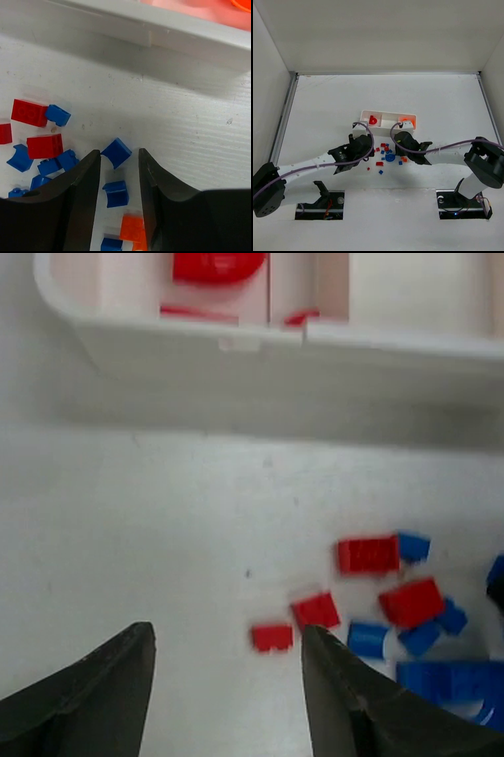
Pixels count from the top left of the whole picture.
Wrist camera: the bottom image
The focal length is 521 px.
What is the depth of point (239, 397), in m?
0.223
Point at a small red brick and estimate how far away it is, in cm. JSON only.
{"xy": [272, 638], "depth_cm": 21.8}
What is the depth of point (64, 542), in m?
0.209
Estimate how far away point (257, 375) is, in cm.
20.5
